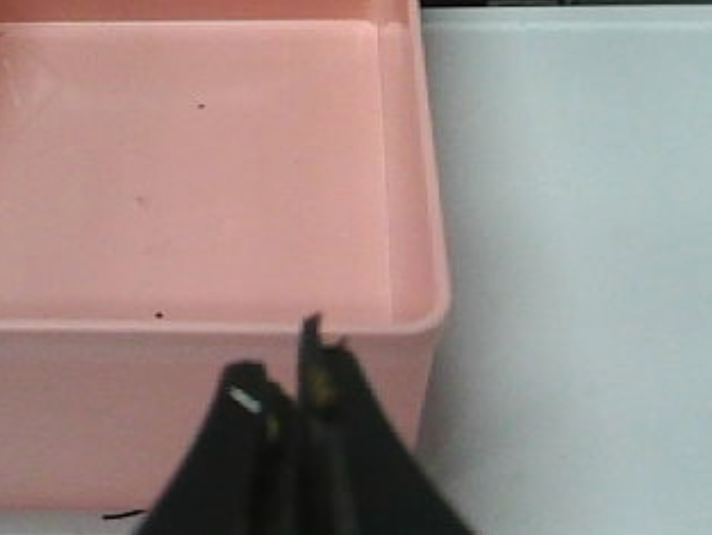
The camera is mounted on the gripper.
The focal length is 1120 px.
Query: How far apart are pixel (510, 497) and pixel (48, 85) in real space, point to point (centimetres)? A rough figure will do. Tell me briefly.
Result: Close to 31cm.
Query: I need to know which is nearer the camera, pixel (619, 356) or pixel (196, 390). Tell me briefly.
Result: The nearer one is pixel (196, 390).
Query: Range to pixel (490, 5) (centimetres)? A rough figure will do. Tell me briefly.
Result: It's 62cm away.
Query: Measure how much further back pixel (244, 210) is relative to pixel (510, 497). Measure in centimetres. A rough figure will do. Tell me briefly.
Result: Roughly 9cm.
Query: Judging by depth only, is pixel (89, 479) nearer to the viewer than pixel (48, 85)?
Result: yep
